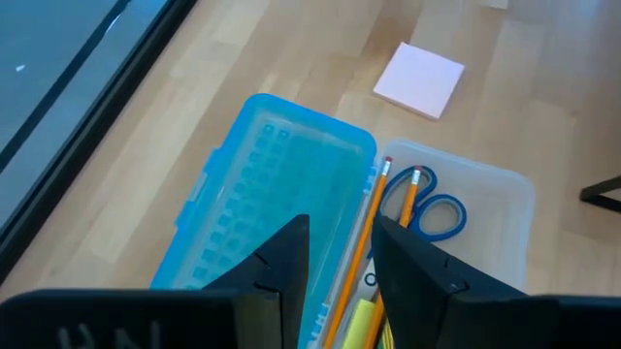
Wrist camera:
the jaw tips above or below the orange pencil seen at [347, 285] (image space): above
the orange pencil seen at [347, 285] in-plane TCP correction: right: 0.02 meters, down: 0.12 meters
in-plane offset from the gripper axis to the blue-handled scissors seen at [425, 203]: right: 0.09 meters, down: 0.07 meters
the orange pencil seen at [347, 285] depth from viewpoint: 0.27 meters
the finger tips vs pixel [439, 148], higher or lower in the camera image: lower
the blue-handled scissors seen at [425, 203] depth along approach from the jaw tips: 0.17 meters
